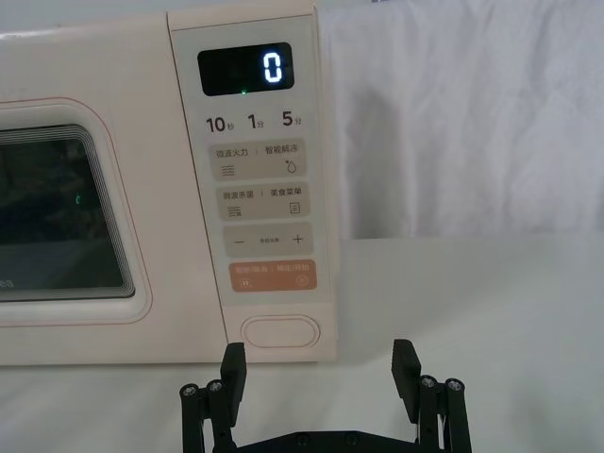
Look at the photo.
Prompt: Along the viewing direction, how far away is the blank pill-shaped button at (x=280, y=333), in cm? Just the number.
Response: 27

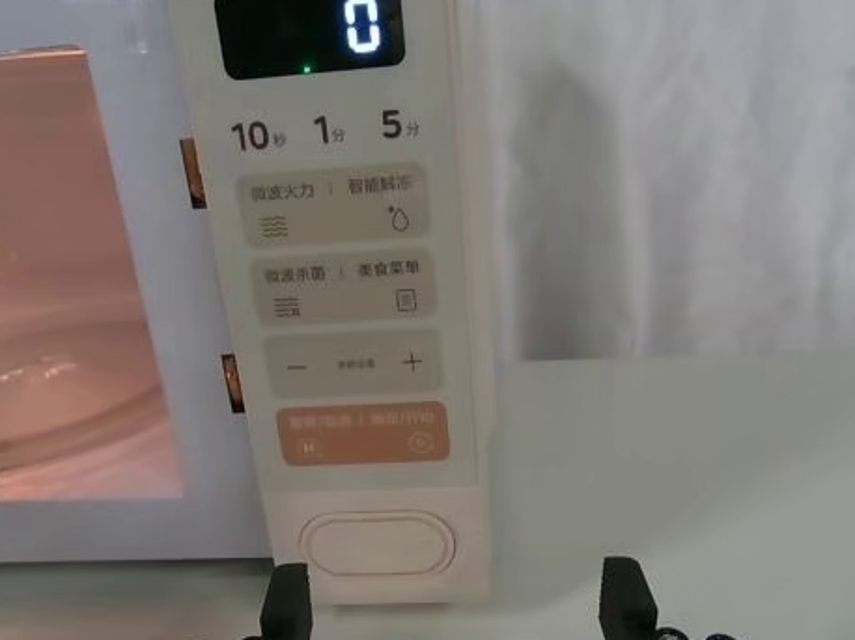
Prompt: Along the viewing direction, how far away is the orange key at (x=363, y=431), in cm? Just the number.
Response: 25

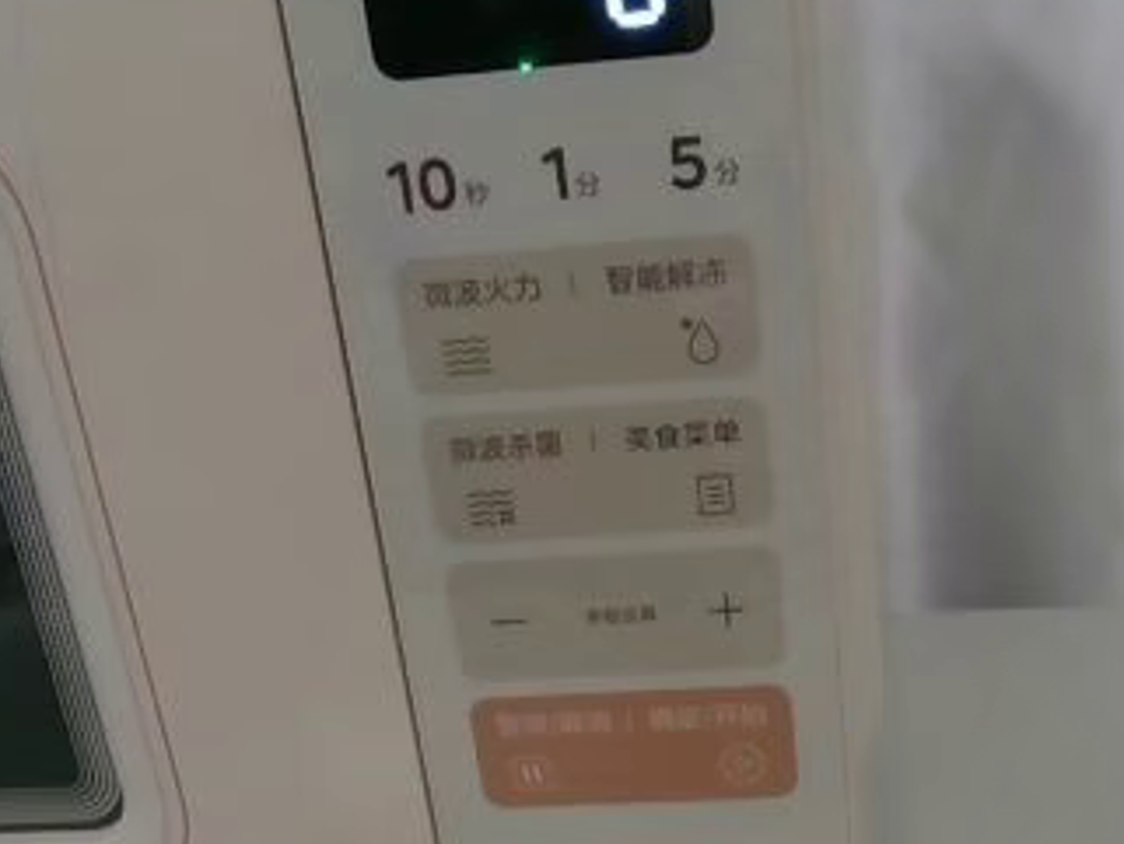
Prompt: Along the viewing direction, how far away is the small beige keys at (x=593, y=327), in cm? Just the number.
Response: 22

